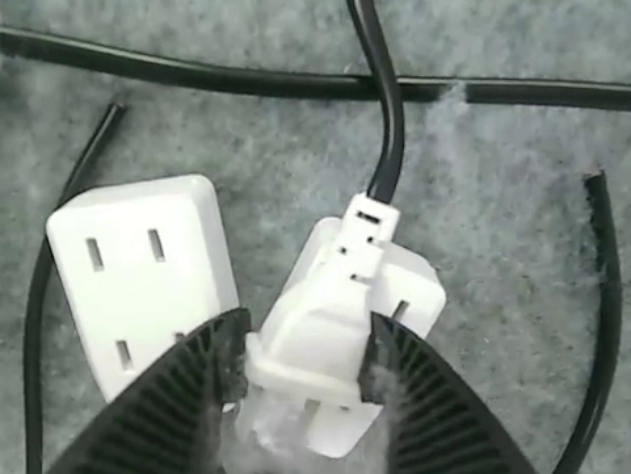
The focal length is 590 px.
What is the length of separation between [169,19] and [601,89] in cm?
7.9

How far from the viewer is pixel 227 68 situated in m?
0.105

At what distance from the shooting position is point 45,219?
11.7 centimetres

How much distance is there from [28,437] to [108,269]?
5.6 cm

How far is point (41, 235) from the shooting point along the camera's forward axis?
0.118 meters

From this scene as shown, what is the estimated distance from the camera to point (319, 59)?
0.348 feet

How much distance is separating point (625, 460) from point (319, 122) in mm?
110

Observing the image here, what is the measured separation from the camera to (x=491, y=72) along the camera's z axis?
107 millimetres

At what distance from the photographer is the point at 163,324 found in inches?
4.26

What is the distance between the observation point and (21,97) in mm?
108

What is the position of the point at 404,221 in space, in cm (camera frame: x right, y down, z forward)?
(1.8, -0.3, 11.8)

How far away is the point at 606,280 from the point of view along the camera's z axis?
12.3 centimetres

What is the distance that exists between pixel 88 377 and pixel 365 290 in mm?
67

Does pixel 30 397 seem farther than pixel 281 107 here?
Yes

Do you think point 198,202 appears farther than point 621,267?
No

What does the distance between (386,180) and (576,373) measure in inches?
2.66

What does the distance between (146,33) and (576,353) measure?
4.33 inches

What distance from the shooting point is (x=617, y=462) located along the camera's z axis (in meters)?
0.142

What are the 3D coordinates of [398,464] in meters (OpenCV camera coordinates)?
(0.013, 0.035, 0.090)

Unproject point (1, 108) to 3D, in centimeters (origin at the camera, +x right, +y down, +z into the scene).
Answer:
(-5.6, -2.3, 10.9)
